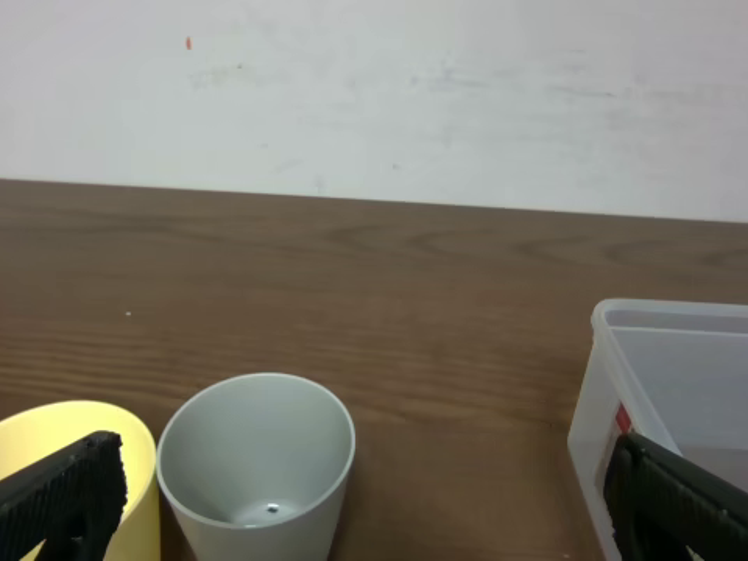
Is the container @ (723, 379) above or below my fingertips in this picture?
In the picture, the container @ (723, 379) is above the fingertips.
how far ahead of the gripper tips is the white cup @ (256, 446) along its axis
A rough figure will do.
Only counting the approach direction, the white cup @ (256, 446) is forward of the fingertip plane by 0.12 metres.
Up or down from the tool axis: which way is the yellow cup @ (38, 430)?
To aim directly at the yellow cup @ (38, 430), the end effector must shift, in its own frame, down.
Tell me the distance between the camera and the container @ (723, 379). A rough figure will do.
The distance from the camera to the container @ (723, 379) is 0.29 metres.
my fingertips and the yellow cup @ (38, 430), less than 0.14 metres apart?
no
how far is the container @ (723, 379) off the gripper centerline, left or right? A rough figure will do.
The arm's lateral step to align the jaws with the container @ (723, 379) is 0.21 metres right.
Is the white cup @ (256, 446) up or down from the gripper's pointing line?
In the gripper's frame, the vertical direction toward the white cup @ (256, 446) is down.
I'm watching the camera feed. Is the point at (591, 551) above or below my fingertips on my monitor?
The point at (591, 551) appears below the fingertips in the picture.
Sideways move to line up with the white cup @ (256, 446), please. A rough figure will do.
Relative to the jaws, the side-to-side position of the white cup @ (256, 446) is 0.05 metres left.
